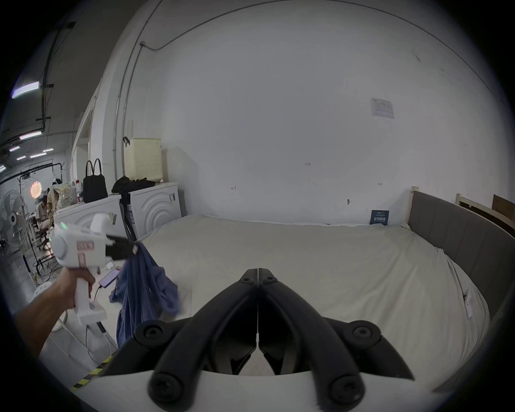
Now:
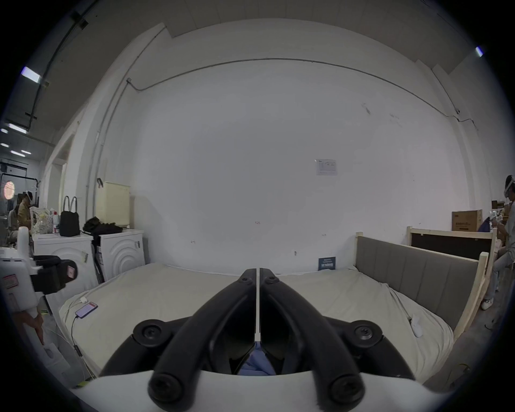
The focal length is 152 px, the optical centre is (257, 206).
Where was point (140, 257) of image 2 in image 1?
[176, 210]
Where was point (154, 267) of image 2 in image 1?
[189, 220]
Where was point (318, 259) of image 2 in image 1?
[371, 211]
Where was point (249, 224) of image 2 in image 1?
[297, 166]
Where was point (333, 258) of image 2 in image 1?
[386, 212]
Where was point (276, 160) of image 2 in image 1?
[325, 95]
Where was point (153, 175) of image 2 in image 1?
[185, 123]
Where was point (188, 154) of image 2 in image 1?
[222, 94]
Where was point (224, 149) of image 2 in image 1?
[264, 85]
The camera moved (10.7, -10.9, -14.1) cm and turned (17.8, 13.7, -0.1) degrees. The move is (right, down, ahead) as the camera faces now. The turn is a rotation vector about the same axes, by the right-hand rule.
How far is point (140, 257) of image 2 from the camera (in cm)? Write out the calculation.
Match in image 1: (176, 210)
Lens distortion: too large to triangulate
Estimated depth ≈ 124.9 cm
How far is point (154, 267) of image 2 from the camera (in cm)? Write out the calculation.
Match in image 1: (189, 220)
Lens distortion: too large to triangulate
Estimated depth ≈ 116.9 cm
